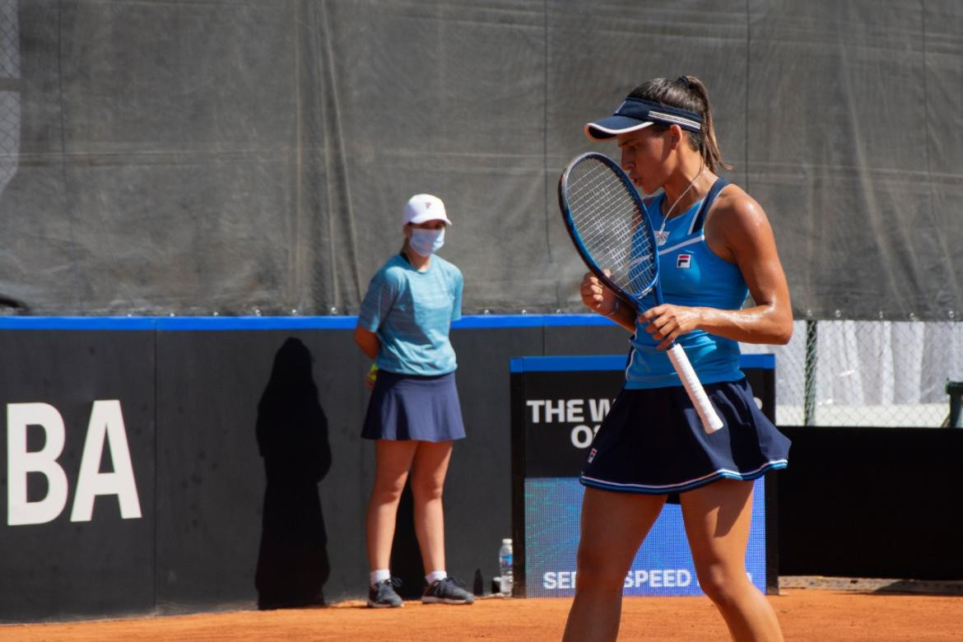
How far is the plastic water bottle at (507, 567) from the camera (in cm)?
1500.0
